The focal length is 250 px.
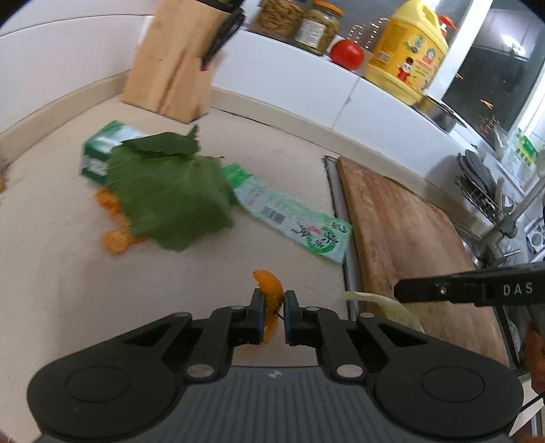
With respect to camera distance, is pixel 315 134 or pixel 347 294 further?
pixel 315 134

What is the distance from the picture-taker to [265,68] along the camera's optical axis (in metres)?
0.409

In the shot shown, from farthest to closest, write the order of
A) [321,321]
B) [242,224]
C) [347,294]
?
[242,224] → [347,294] → [321,321]

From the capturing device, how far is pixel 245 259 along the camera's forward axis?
0.750 ft

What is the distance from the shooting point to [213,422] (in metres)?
0.039

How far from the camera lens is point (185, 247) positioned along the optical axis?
210 millimetres

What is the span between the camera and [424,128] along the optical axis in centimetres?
44.9

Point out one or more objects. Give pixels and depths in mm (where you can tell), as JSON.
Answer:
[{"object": "tomato", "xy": [346, 55], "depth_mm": 390}, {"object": "big green leaf", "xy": [170, 191], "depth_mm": 189}, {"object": "yellow bottle", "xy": [409, 51], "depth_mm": 335}, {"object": "pale leaf scrap", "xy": [385, 303]}, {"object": "green box", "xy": [99, 150], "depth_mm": 165}, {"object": "sink tap", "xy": [504, 225]}]

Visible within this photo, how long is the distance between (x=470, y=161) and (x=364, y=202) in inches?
11.84

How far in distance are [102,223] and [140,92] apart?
0.284 metres

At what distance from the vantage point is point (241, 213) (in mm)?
268

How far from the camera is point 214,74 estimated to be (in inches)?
16.41

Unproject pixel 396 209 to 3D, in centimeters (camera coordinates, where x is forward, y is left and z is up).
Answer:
(37.5, -19.8, 4.1)

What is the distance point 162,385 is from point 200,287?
147 millimetres

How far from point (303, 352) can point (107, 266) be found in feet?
0.559

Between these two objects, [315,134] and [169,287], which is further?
[315,134]

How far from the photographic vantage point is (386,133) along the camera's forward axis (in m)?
0.472

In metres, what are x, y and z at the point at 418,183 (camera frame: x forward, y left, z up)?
(0.528, -0.343, 0.121)
